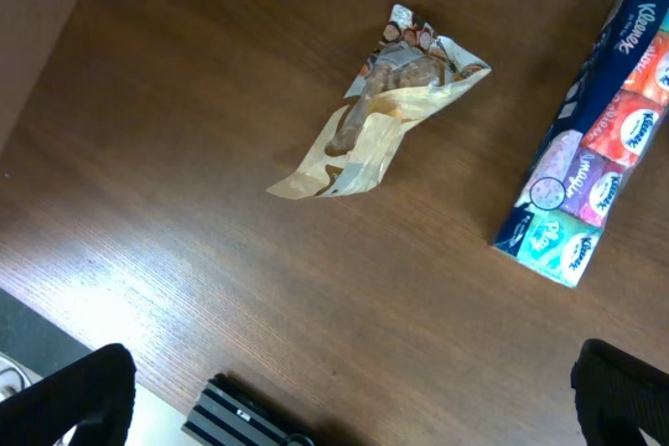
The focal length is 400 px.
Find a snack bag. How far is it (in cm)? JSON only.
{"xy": [419, 69], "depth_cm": 33.6}
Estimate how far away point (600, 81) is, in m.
0.323
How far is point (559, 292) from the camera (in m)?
0.379
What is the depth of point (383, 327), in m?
0.402
